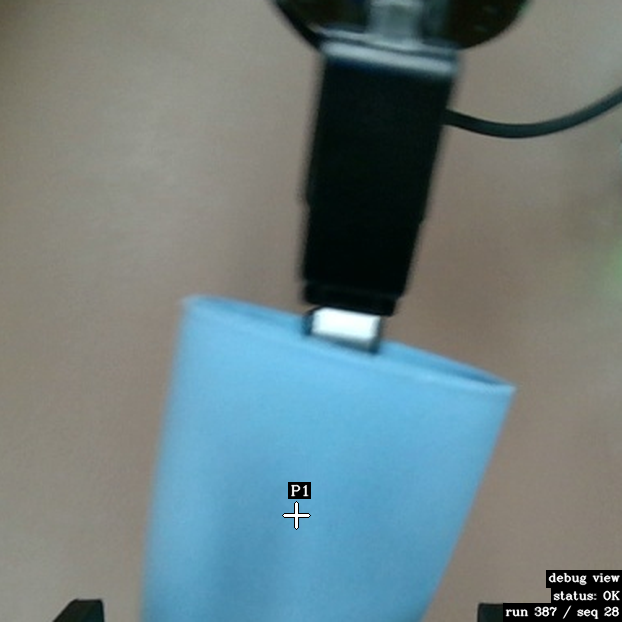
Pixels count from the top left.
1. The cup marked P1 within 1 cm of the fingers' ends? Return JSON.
{"value": false}
